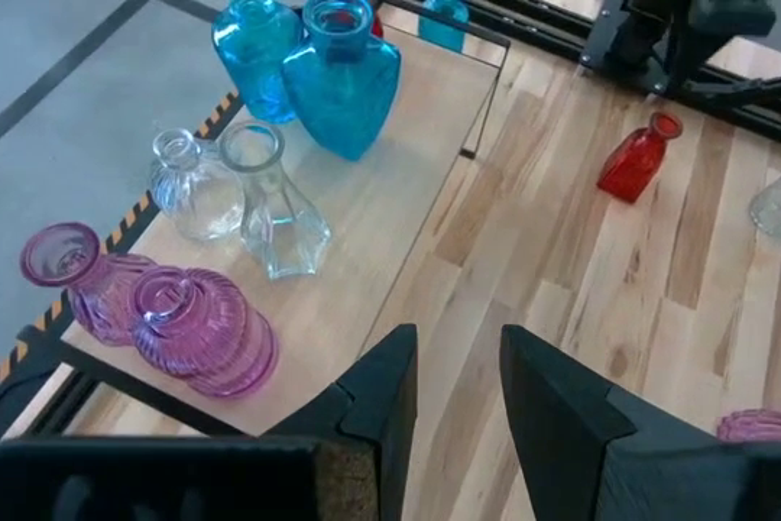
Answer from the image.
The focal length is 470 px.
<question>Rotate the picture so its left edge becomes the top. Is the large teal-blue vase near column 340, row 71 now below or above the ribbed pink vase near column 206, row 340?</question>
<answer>Below</answer>
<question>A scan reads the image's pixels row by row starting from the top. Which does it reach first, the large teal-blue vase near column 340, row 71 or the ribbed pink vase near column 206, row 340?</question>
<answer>The large teal-blue vase</answer>
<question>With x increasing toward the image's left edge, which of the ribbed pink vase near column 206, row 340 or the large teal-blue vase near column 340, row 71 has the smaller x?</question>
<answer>The large teal-blue vase</answer>
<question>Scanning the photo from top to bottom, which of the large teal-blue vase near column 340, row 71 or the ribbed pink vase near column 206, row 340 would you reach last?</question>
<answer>The ribbed pink vase</answer>
